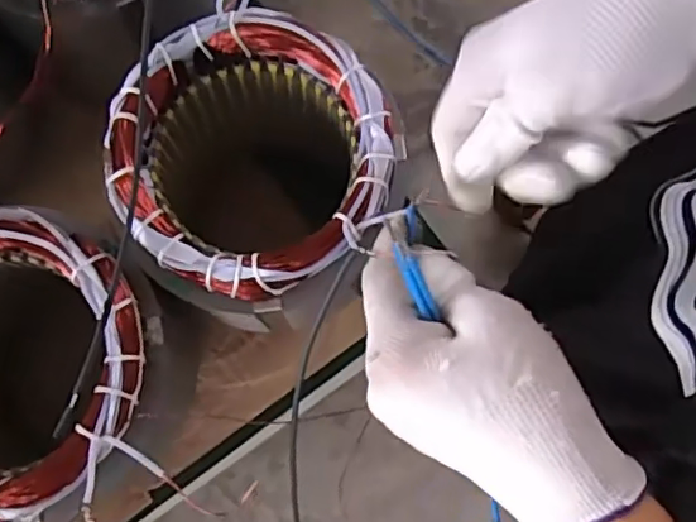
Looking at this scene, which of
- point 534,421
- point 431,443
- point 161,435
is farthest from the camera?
point 161,435

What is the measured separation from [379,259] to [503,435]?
3.27 inches

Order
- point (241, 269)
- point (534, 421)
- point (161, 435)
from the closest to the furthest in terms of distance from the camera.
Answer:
point (534, 421), point (241, 269), point (161, 435)

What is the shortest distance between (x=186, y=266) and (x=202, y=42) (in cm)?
11.3

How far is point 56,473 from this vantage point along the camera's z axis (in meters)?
0.31

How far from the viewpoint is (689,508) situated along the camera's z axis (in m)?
0.26

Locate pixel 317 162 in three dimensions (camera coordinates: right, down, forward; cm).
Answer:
(-2.1, -6.9, 49.4)

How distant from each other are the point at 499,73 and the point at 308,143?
0.733 ft

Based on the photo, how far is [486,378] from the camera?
0.25 m

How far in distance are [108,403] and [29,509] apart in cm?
5.6

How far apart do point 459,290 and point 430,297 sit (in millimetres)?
15

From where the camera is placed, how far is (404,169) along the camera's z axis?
125.1 centimetres

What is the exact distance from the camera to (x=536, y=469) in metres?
0.25

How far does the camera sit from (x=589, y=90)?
0.880ft

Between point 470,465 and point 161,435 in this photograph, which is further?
point 161,435

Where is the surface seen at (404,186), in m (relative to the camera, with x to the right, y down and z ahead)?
(0.098, -0.130, 1.223)

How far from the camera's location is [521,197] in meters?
0.30

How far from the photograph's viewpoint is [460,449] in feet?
0.88

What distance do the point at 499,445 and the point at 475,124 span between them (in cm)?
13.1

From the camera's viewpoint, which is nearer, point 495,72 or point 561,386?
point 561,386

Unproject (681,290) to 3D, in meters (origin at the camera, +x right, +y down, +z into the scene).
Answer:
(0.179, 0.015, 0.385)

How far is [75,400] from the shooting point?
311mm
